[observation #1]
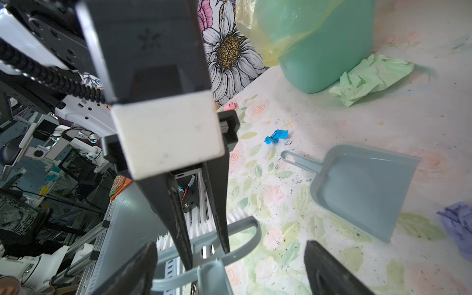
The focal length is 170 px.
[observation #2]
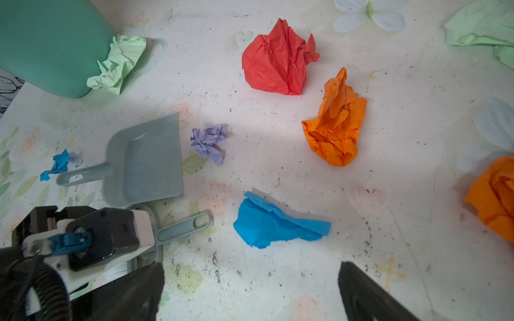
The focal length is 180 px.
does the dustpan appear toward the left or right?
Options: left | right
left
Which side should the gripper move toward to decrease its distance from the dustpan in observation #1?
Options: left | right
right
